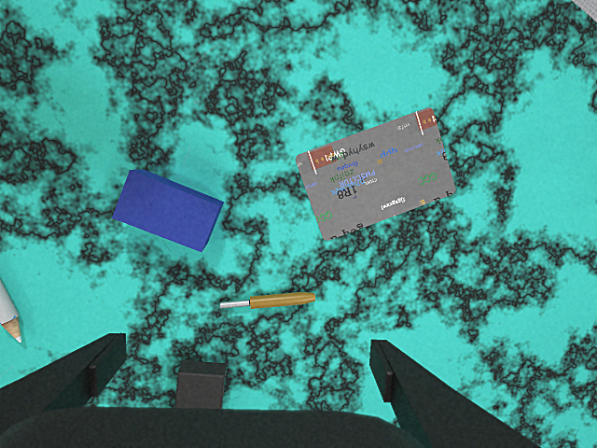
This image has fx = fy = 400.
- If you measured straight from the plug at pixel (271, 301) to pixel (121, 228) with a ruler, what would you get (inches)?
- Roughly 3.8 inches.
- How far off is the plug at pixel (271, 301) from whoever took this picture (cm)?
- Roughly 23.7 centimeters.
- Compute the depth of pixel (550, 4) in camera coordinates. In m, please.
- Roughly 0.233 meters.
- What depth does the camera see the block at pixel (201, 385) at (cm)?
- Roughly 23.1 centimeters.
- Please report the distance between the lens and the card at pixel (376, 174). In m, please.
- Roughly 0.238 meters.
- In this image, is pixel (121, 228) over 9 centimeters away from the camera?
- Yep.
